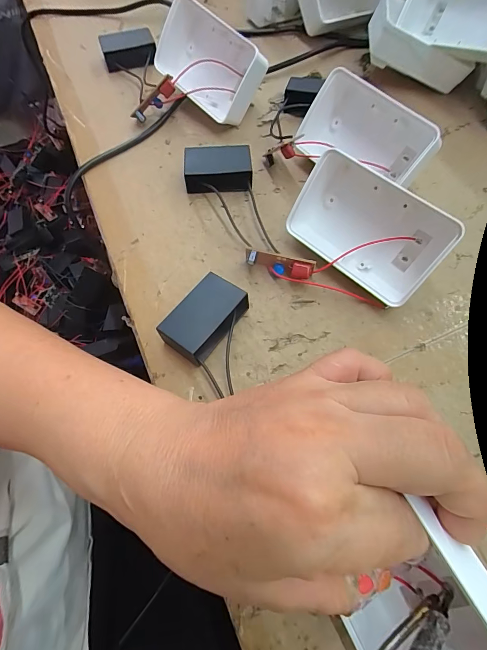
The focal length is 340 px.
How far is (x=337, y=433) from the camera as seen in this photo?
0.346 ft

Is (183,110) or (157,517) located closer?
(157,517)

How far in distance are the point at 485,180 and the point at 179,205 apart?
0.233 meters

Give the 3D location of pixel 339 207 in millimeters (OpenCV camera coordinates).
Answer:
(63, -78, 223)

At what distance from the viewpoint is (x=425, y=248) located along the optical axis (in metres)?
0.201

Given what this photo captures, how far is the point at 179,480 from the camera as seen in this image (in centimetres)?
11.5

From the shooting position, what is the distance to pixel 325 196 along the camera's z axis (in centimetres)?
22.2

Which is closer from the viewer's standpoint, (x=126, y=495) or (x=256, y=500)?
(x=256, y=500)

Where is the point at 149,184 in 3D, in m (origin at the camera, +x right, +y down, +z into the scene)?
(-0.072, -0.108, 0.260)

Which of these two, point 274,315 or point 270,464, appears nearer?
point 270,464

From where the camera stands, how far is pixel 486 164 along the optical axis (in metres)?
0.266

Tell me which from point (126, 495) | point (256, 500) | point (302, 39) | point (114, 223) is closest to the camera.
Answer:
point (256, 500)

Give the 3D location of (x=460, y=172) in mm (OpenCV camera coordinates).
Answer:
(167, -117, 261)

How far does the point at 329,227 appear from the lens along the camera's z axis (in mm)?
230

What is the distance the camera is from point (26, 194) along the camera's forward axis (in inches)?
25.27

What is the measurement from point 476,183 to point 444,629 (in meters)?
0.275

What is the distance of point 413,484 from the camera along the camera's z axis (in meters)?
0.103

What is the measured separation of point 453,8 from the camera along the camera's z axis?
0.918ft

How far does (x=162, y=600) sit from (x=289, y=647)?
206 mm

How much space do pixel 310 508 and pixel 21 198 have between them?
76.7cm

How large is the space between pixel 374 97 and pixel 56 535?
367 mm

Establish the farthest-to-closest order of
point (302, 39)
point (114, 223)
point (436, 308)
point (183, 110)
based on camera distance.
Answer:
point (302, 39)
point (183, 110)
point (114, 223)
point (436, 308)

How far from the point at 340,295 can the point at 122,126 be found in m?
0.240
